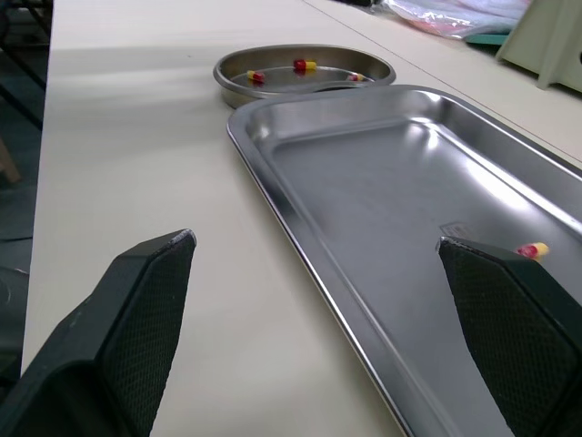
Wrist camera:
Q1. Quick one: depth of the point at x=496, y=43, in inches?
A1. ~18.8in

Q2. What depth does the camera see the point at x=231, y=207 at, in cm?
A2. ~21.5cm

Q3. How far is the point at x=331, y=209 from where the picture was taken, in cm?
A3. ~21.9cm

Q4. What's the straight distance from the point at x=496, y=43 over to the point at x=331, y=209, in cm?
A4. ~43.1cm

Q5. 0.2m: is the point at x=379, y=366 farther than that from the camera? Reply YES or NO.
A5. NO

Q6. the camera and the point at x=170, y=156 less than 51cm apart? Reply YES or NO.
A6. YES

